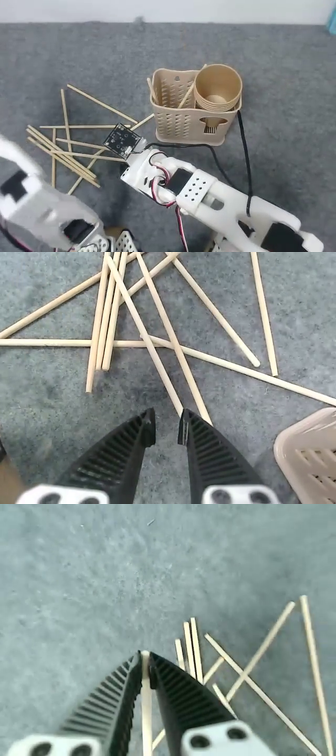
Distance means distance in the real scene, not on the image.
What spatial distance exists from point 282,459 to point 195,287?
0.167m

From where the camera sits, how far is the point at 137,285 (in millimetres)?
228

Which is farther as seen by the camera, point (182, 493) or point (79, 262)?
point (79, 262)

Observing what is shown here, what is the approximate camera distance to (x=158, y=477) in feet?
0.583

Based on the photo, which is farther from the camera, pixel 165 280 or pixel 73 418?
pixel 165 280

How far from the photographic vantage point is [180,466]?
0.180 m

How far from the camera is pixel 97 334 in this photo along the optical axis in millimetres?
208

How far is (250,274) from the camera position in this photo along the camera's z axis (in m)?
0.237

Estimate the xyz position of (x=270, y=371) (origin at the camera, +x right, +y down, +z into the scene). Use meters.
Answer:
(0.090, -0.003, 0.206)

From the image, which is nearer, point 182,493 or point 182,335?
point 182,493

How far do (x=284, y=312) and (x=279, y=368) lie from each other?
5.8 centimetres

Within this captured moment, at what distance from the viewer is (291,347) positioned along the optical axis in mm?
213

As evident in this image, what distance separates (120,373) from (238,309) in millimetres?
125

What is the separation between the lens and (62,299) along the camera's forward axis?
0.220m

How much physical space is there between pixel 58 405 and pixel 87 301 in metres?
0.100

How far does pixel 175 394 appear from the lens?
19.4 centimetres

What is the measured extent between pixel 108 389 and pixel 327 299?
22.2 cm

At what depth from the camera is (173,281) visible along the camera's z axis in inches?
9.16

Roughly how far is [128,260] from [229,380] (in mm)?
154

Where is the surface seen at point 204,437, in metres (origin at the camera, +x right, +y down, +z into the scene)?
(0.018, 0.028, 0.110)

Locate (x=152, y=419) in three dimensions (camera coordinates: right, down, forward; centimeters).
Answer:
(-0.7, 2.3, 12.6)
